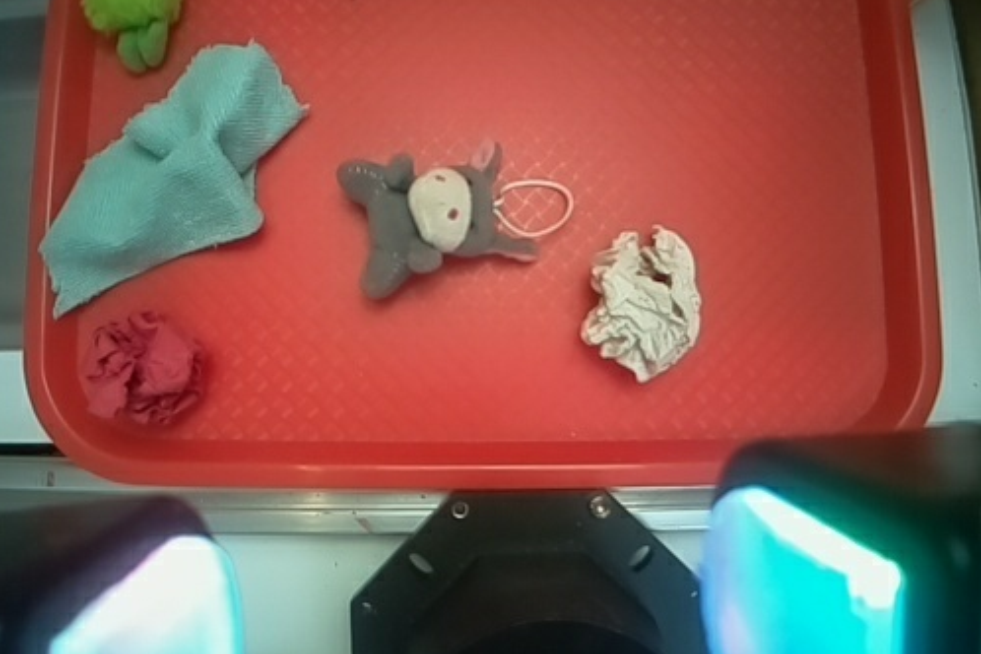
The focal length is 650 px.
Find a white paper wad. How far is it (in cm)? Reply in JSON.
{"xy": [647, 304], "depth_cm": 27.6}
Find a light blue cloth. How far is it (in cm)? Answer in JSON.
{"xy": [166, 180], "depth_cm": 26.5}
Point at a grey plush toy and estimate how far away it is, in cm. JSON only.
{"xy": [428, 215], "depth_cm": 25.5}
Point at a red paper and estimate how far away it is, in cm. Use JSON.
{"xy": [142, 371], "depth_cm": 25.8}
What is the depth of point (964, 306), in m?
0.297
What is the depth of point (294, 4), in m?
0.306
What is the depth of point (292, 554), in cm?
28.6
